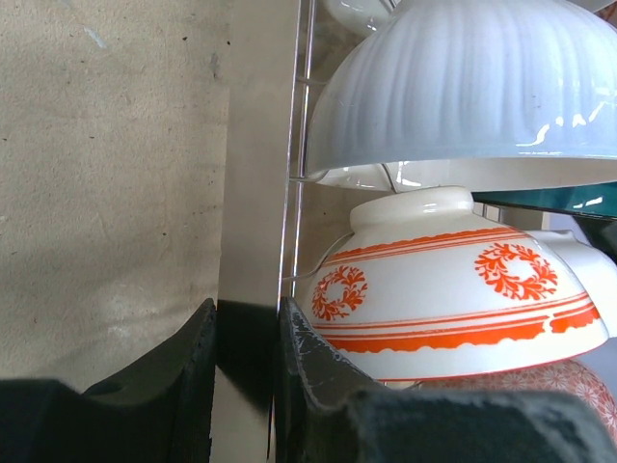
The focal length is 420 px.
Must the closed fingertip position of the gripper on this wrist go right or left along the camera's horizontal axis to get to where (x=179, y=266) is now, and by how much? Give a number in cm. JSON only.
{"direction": "left", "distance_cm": 3.7}

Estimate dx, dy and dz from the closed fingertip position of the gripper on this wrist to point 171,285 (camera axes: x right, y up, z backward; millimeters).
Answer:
(-40, 3, -29)

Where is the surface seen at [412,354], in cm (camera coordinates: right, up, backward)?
(3.0, -3.6, -12.2)

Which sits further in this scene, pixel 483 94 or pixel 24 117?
pixel 24 117

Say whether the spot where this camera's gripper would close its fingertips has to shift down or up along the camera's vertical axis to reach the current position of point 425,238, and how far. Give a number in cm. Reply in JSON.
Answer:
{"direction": "up", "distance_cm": 2.4}

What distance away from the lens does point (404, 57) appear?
0.377 ft

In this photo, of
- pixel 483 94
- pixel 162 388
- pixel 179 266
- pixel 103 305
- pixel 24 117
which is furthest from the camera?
pixel 179 266

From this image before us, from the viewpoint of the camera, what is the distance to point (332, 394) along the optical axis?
0.07 meters

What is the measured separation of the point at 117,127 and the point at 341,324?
0.360 ft

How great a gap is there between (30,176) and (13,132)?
14 millimetres

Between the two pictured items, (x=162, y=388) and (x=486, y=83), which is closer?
(x=162, y=388)

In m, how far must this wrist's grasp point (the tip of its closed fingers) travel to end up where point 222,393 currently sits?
0.03

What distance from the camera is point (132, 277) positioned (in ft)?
0.53

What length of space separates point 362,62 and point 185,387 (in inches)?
3.90

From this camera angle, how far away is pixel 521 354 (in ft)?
0.38

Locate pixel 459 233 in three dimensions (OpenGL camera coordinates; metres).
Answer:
(0.049, -0.001, -0.139)

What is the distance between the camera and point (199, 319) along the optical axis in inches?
4.63

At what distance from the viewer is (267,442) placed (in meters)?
0.12

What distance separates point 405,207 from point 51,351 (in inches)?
5.40

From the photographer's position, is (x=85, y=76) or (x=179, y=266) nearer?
(x=85, y=76)

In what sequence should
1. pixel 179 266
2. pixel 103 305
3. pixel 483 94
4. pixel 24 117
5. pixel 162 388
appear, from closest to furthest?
pixel 162 388
pixel 483 94
pixel 24 117
pixel 103 305
pixel 179 266

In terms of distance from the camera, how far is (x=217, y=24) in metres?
0.18

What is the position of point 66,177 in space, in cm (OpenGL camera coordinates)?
(-8.6, 1.9, -14.0)

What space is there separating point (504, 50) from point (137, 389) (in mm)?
115

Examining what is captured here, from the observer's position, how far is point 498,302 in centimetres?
12.2

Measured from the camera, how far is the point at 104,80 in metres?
0.15
